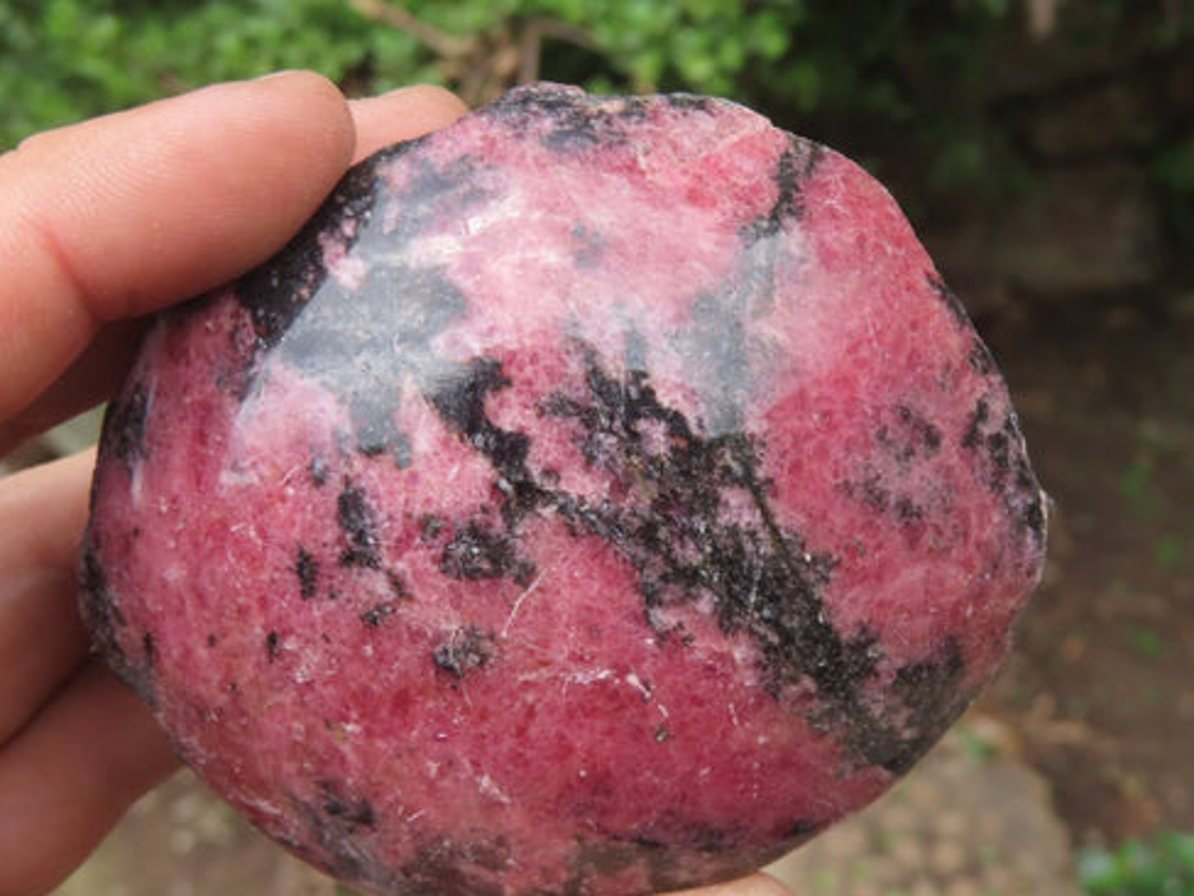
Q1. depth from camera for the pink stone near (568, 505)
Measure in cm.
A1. Roughly 20.3 cm.

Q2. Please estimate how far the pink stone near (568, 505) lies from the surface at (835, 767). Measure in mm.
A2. Roughly 38 mm.

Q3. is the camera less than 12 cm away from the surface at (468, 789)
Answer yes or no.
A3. No.

